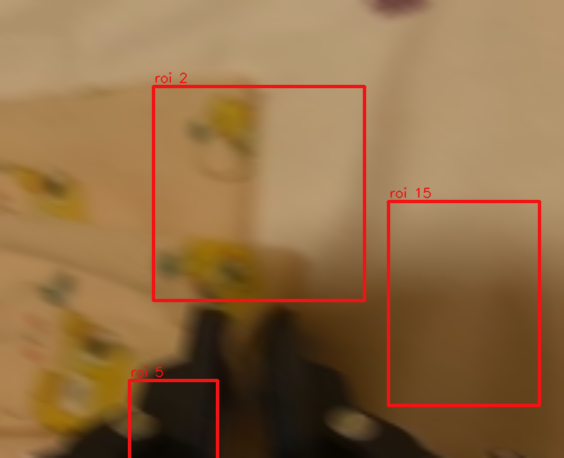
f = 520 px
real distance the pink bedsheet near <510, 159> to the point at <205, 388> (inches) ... 3.8
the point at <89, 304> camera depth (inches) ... 5.1
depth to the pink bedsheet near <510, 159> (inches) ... 5.1
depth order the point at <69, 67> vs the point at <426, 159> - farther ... point at <69, 67>
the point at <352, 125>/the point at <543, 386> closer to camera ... point at <543, 386>
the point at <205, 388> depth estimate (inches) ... 3.4
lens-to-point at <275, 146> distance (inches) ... 5.7
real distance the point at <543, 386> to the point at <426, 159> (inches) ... 2.6
